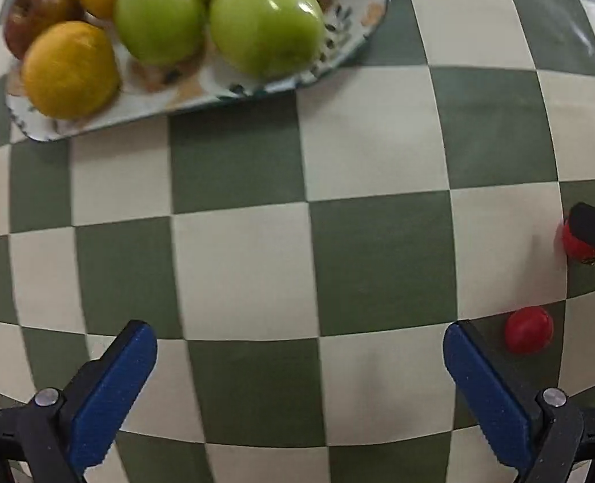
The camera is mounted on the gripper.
Pixel (x=465, y=206) appears at a camera distance of 17.6 centimeters.
The depth of pixel (x=507, y=100) is 17.1 centimeters.
As the crow flies, pixel (x=35, y=269) to pixel (x=347, y=152) is 23.3 centimeters.
The distance from the camera to pixel (x=17, y=156) exceeds that to pixel (x=501, y=197) by 3.1 centimeters.
Pixel (x=347, y=152) lies at roughly 18.2 centimeters from the camera.
The estimated depth of pixel (x=246, y=165) from the camera is 18.7 centimeters.
From where the picture was taken, pixel (x=35, y=269) is about 20.5 centimeters away.
